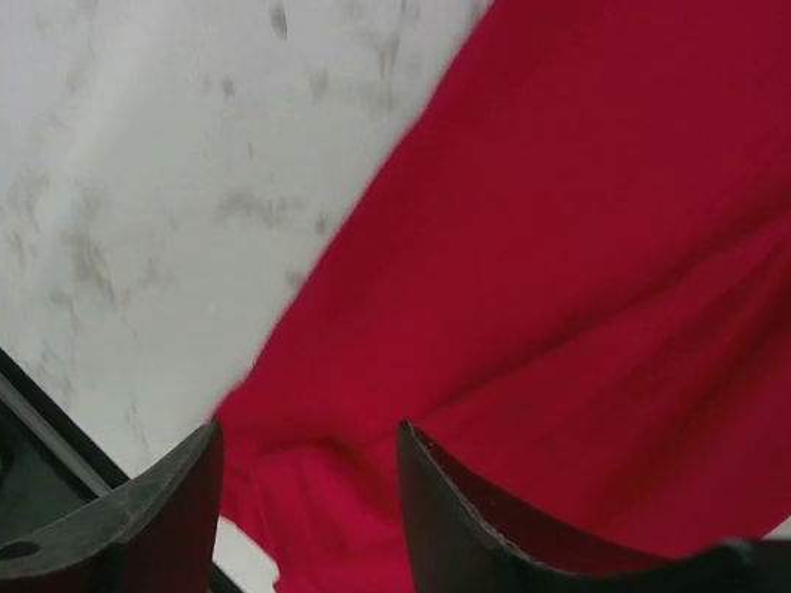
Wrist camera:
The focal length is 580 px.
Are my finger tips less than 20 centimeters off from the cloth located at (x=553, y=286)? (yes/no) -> Yes.
